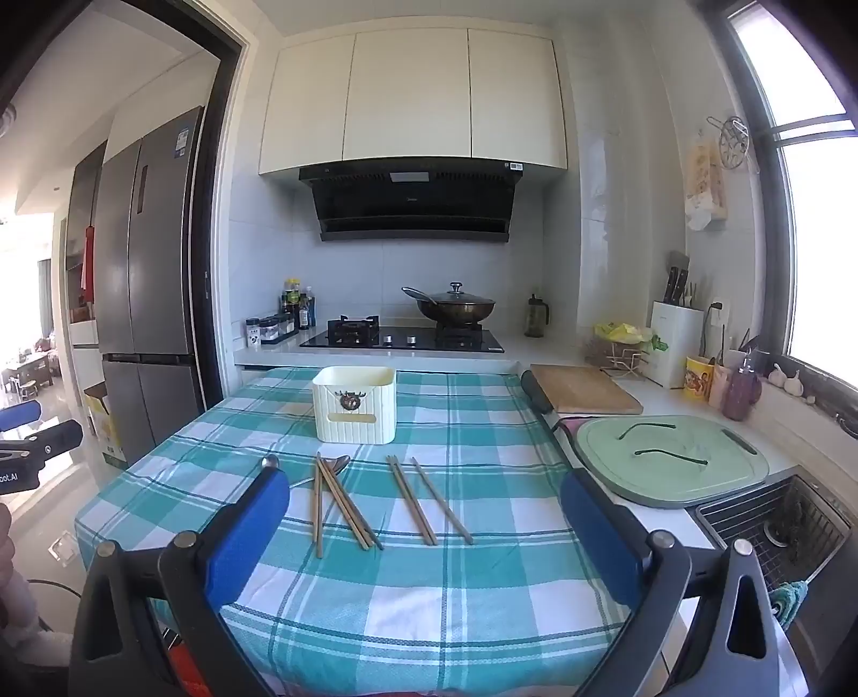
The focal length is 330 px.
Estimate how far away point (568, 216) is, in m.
1.097
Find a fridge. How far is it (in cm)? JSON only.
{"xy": [150, 366], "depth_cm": 110.0}
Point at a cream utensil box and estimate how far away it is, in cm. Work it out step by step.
Pixel: (353, 398)
Endpoints: (313, 405), (396, 405)
Apparent span = 396 - 313 = 83 px
Real span ~ 16.3 cm
Depth = focal length * real span / apparent span = 330 * 16.3 / 83 = 64.8 cm
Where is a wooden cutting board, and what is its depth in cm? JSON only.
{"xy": [573, 390], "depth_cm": 73.3}
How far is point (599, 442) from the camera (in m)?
0.496
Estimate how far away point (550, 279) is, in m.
1.372
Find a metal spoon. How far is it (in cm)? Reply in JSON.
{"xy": [341, 463], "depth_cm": 55.5}
